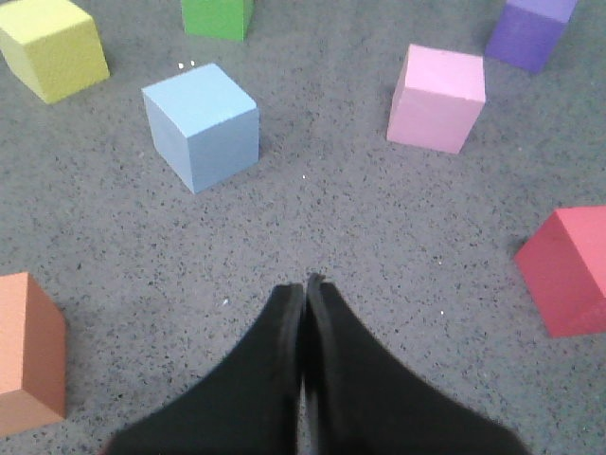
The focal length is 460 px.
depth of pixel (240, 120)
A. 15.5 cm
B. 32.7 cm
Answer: B.
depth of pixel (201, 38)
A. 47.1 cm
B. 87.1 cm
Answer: A.
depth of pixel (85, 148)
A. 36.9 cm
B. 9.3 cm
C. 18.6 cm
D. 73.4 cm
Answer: A.
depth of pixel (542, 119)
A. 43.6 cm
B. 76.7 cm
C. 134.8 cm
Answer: A.
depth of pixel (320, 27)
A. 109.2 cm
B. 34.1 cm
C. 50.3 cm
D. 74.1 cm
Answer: C.
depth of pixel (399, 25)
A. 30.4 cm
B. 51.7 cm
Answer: B.
